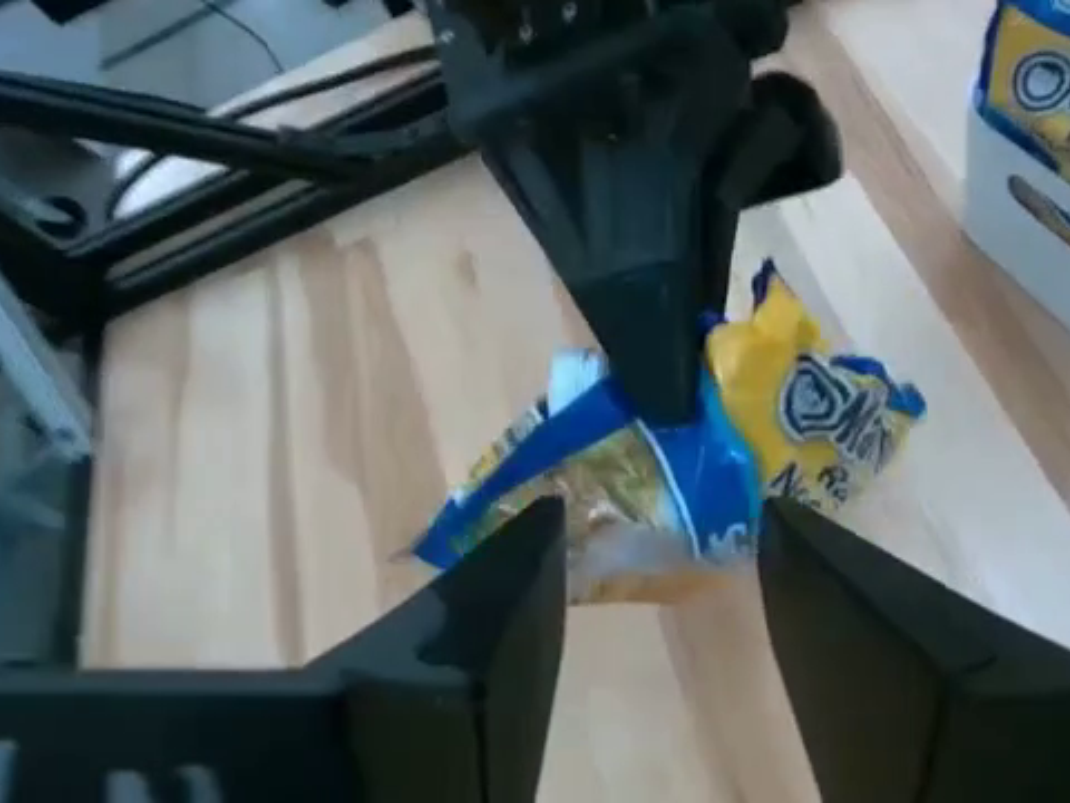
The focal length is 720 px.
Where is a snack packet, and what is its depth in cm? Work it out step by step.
Location: (660, 487)
Endpoints: (595, 355), (723, 567)
Size in pixels = √((723 − 595)² + (567 − 355)²) = 248 px
Physical size ≈ 5.4 cm
Distance from the camera = focal length × physical size / size in pixels = 720 × 5.4 / 248 = 15.7 cm
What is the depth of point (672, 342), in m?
0.151
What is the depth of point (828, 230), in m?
0.384
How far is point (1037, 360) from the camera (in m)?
0.322
